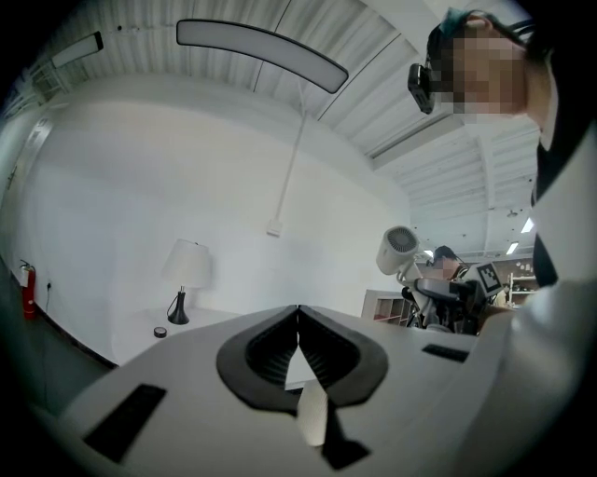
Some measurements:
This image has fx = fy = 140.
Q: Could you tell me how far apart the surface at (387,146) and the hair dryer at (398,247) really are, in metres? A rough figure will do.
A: 1.84 metres
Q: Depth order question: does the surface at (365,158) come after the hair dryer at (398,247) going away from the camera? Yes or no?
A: Yes
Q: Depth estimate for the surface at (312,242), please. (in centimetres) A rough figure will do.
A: 103 centimetres
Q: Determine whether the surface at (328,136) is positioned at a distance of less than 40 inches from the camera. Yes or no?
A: No
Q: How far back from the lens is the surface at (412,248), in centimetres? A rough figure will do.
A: 22 centimetres
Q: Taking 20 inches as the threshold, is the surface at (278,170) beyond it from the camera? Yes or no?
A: Yes
